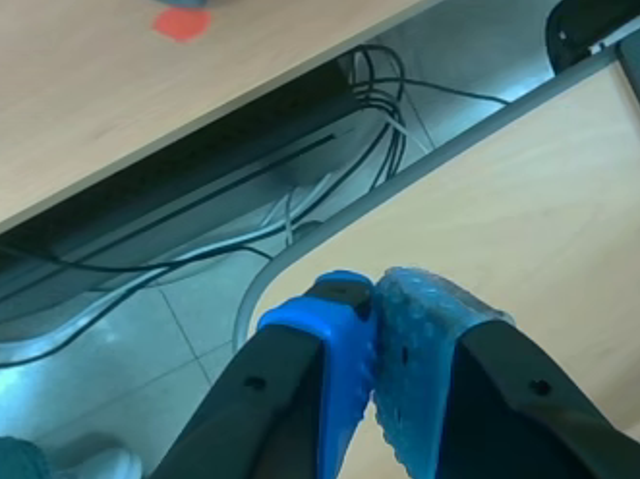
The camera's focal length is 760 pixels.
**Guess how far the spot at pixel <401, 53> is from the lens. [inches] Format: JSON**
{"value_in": 44.0}

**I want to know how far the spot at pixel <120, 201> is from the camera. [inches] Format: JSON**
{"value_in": 22.0}

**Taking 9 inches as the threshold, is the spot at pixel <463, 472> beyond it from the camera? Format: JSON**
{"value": false}

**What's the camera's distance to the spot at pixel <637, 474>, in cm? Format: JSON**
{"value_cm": 7.4}

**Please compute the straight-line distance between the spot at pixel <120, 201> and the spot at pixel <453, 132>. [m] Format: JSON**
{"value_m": 0.673}

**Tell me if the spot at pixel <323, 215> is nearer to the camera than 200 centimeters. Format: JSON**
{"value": true}

